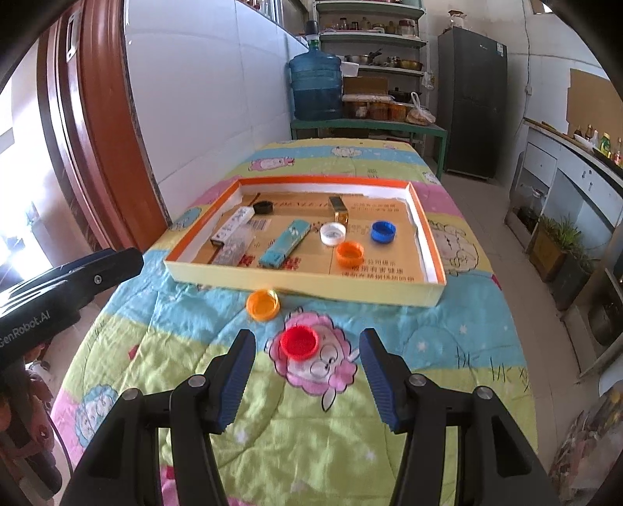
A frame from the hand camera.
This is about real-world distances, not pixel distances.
Pixel [229, 117] and pixel [432, 325] sit about 644 mm from each other.
Relative to the camera, pixel [229, 117] sits at a depth of 511 mm.
The direct distance between pixel [157, 278] and pixel [502, 353] works out to 400 mm.
From where the picture was taken, pixel [157, 278] is about 268 mm away.
